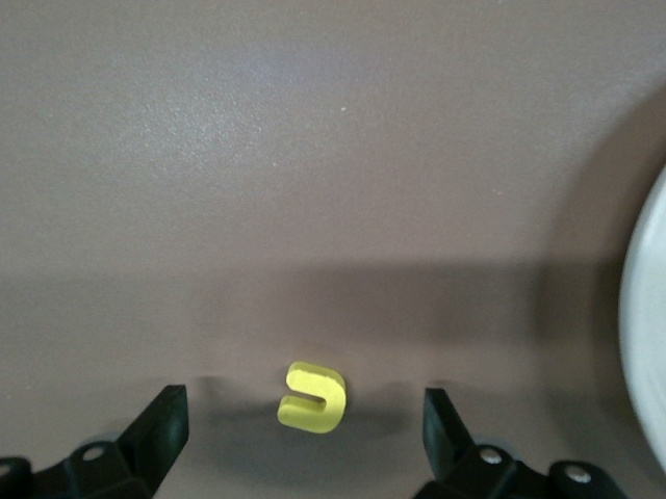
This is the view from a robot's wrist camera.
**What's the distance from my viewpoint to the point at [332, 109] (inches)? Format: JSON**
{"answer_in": 5.9}

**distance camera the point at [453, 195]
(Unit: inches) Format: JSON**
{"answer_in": 5.9}

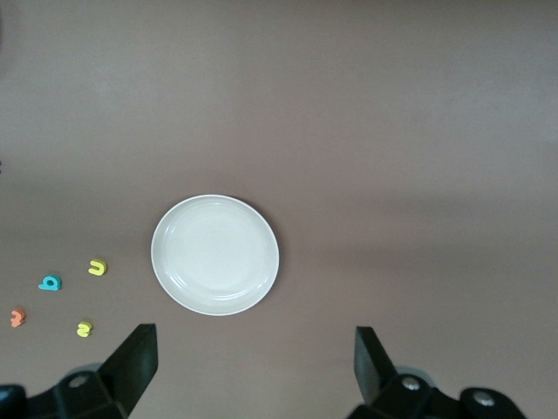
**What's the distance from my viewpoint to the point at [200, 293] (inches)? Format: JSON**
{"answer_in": 21.9}

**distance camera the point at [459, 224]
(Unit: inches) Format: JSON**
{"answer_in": 20.7}

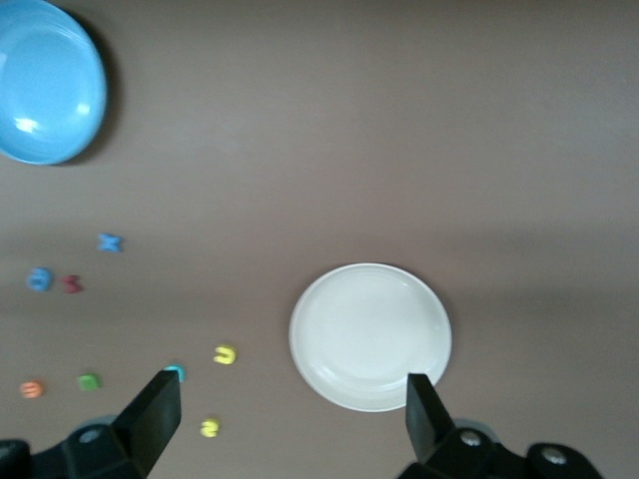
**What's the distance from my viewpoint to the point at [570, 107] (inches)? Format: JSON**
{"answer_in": 16.9}

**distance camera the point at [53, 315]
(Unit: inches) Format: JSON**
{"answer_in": 22.6}

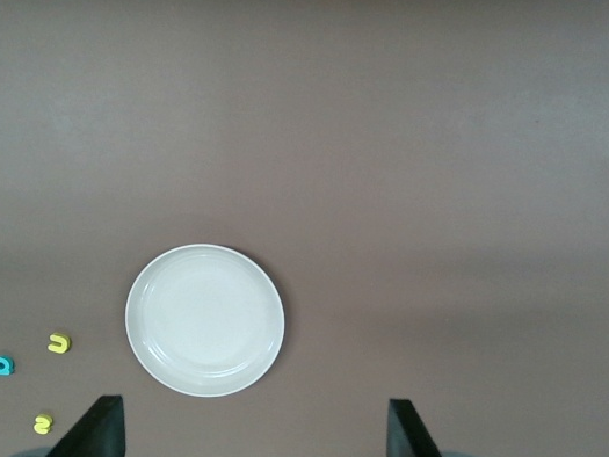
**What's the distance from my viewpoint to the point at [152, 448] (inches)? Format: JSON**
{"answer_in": 23.6}

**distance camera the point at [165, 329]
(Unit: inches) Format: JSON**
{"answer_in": 22.5}

